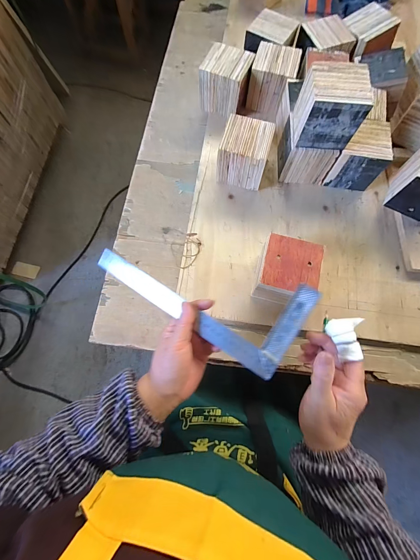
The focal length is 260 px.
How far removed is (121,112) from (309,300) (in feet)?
5.437

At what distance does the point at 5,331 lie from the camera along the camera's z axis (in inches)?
38.93

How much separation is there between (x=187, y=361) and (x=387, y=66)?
0.702m

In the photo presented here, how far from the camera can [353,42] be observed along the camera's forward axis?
584mm

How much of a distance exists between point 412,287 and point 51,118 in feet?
5.326

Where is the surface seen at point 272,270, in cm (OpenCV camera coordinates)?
(9.6, -1.5, 39.7)

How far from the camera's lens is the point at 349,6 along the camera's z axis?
725mm

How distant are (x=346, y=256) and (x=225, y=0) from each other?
2.904ft

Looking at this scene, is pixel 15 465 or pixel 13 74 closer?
pixel 15 465

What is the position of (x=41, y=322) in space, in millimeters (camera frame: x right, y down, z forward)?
(-676, 173, 1034)

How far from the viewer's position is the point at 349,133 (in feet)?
1.435

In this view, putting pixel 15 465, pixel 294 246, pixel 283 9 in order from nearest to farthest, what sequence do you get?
1. pixel 15 465
2. pixel 294 246
3. pixel 283 9

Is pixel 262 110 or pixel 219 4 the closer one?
pixel 262 110

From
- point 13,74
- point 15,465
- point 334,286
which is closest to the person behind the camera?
point 15,465

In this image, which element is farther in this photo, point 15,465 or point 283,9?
point 283,9

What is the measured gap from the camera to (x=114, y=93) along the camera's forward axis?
1.561 meters

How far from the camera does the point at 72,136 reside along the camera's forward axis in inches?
52.37

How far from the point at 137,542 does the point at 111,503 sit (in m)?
0.035

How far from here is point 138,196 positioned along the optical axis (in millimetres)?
562

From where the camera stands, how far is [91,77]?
5.941ft

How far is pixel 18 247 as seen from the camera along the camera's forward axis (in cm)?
106.7

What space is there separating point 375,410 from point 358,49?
3.983 ft

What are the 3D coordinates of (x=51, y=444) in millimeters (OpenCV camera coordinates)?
(-180, 187, 292)
